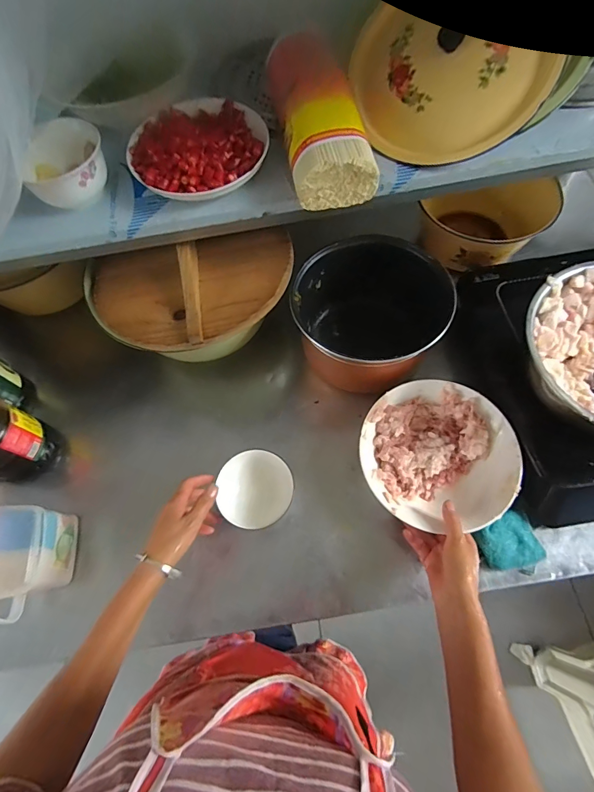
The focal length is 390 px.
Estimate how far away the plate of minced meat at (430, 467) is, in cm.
57.1
